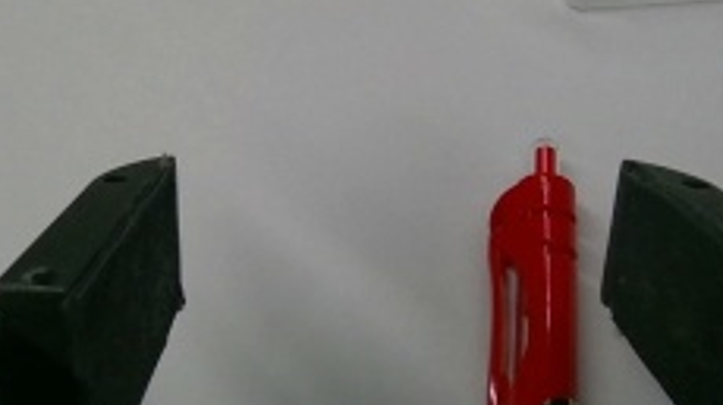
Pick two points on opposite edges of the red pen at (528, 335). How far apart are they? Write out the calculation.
Physical span ~ 1.5 cm
Edges: (493, 335), (578, 336)
Apparent span = sqrt((578 - 493)**2 + (336 - 335)**2) = 85 px
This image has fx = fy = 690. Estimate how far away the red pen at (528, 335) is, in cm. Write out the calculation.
Depth = focal length * physical span / apparent span = 690 * 1.5 / 85 = 12.2 cm
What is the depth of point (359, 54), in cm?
17.5
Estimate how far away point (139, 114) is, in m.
0.177
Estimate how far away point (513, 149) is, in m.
0.149
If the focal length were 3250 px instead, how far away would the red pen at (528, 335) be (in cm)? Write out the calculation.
Depth = focal length * physical span / apparent span = 3250 * 1.5 / 85 = 57.4 cm
